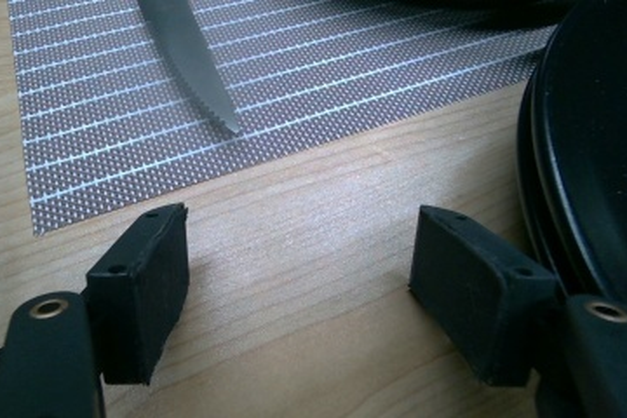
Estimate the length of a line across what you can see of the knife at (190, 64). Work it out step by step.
Physical size ≈ 1.4 cm
Opposite edges: (177, 71), (210, 56)
Size in pixels = √((210 - 177)² + (71 - 56)²) = 36 px
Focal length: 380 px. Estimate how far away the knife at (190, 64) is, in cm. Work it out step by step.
Distance from the camera = focal length · physical size / size in pixels = 380 · 1.4 / 36 = 14.8 cm
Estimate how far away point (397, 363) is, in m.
0.094
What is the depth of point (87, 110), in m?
0.136
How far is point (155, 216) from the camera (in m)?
0.083
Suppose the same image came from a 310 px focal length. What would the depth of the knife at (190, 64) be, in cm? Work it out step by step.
Distance from the camera = focal length · physical size / size in pixels = 310 · 1.4 / 36 = 12.1 cm
